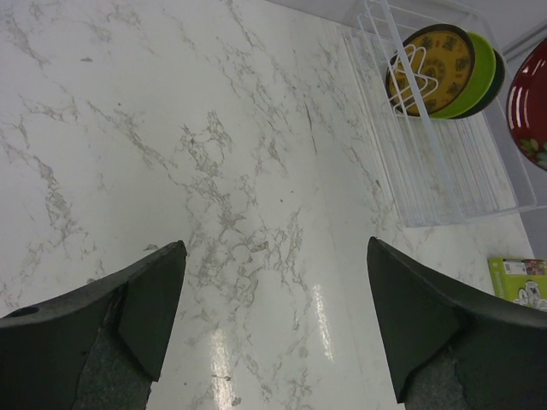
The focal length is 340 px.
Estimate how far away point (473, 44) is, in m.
0.51
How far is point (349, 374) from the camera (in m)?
0.42
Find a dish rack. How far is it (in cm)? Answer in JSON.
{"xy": [453, 149], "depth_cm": 67.2}
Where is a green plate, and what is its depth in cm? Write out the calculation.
Position in the image: (477, 87)
Opposite edges: (453, 117), (487, 41)
Span in the image = sqrt((487 - 453)**2 + (117 - 41)**2) = 83 px
Real span ~ 13.2 cm
Distance = focal length * real span / span in the image = 340 * 13.2 / 83 = 54.1 cm
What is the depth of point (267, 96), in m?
0.49
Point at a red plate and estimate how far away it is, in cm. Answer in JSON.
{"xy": [526, 102], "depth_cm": 34.2}
